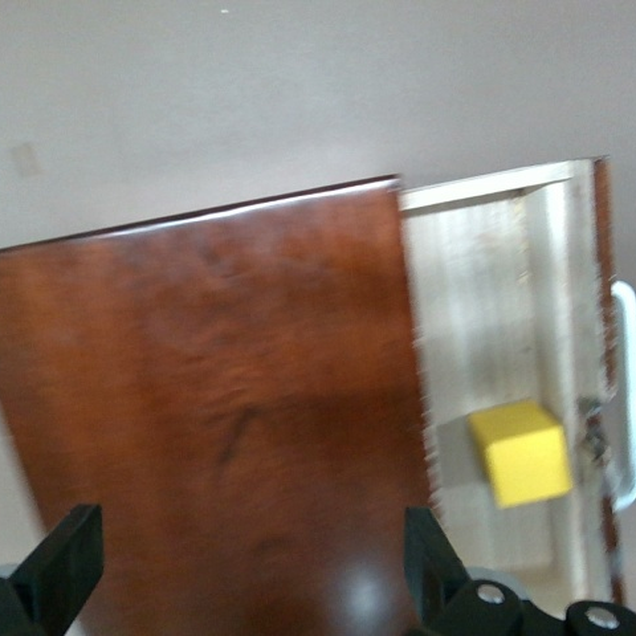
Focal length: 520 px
Query: Is the breadth of the yellow block smaller than 2.6 centimetres? Write 1 for yes and 0 for no.
Result: 0
Query: Estimate how far from the lens the yellow block is. Use cm. Just the number.
Result: 34
